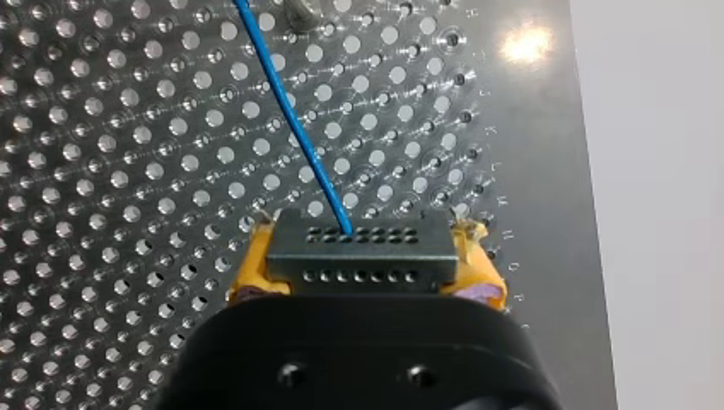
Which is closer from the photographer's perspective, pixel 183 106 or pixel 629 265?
pixel 183 106

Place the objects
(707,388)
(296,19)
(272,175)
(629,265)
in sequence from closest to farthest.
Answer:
1. (296,19)
2. (272,175)
3. (629,265)
4. (707,388)

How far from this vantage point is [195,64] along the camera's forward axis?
0.269 meters

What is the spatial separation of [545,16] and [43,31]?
259 millimetres

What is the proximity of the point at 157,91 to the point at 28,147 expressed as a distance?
3.10 inches

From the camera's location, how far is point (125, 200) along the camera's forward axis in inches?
11.27

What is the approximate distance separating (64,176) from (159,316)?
9.5 cm

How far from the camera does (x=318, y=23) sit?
264 mm

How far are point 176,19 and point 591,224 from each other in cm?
25.2

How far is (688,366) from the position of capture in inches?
12.92

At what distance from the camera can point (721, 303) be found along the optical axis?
31.8 cm

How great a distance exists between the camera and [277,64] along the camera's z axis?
0.269 metres

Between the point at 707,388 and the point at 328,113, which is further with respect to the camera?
the point at 707,388

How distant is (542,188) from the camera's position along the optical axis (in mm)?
287

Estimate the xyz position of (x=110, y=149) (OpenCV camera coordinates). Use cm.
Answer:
(-13.6, -3.4, 27.9)

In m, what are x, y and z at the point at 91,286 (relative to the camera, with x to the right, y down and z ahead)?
(-0.156, 0.043, 0.299)

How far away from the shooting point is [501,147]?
281mm

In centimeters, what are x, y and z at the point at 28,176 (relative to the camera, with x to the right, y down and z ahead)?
(-18.3, -1.9, 28.2)

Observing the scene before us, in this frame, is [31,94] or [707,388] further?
[707,388]

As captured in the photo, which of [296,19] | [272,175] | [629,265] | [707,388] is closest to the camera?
[296,19]

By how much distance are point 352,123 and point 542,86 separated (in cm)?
10.3

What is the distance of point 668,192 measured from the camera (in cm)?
29.9

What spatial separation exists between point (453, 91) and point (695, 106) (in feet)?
0.457
